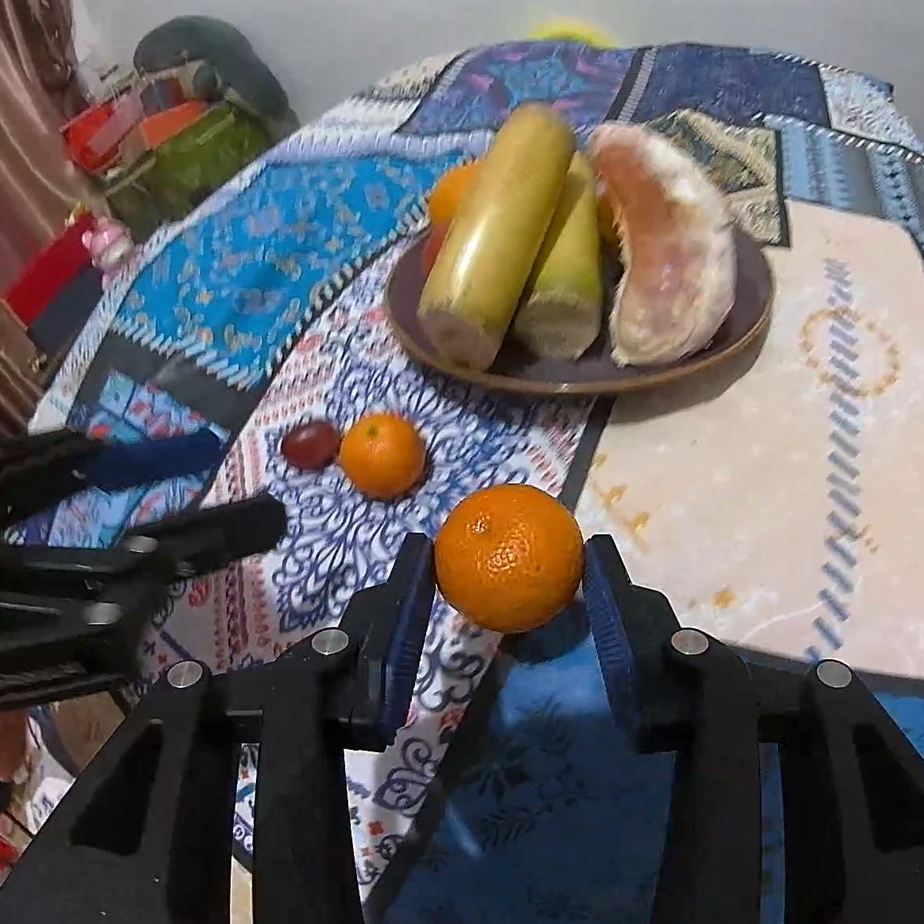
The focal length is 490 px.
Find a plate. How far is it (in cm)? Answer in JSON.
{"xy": [516, 372], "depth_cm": 18.8}
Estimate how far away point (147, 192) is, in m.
1.05
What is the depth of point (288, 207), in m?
0.33
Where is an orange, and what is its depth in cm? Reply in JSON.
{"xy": [507, 548], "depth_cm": 10.9}
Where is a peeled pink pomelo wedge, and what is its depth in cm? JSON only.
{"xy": [675, 297], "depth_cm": 17.2}
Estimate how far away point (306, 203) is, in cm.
33.2
